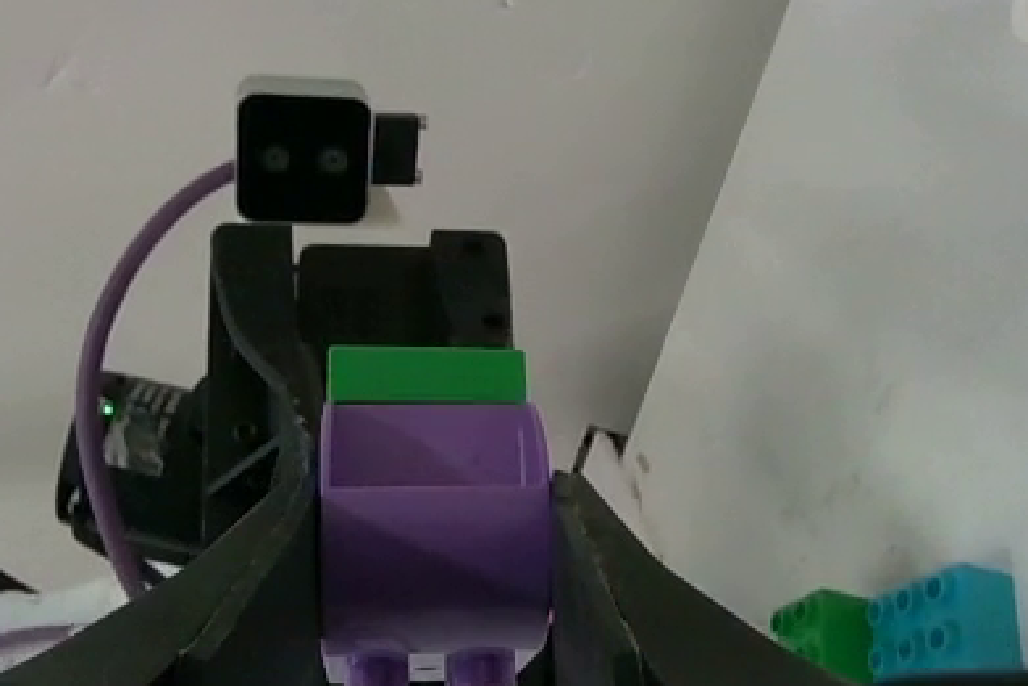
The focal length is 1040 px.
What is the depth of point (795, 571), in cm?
45.5
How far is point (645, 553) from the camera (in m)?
0.11
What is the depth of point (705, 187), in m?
0.75
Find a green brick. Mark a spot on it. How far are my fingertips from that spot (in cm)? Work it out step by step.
Where the fingertips would meet: at (442, 494), depth ≈ 14.9 cm
Green brick: at (364, 377), depth ≈ 16.1 cm
Ahead = object depth − fingertip depth = 16.1 − 14.9 = 1.2 cm
Right of the fingertips ≈ -1.2 cm
Down from the fingertips ≈ -1.7 cm
Total distance = √(ahead² + right² + down²) = √(1.2² + (-1.2)² + (-1.7)²) = 2.4 cm
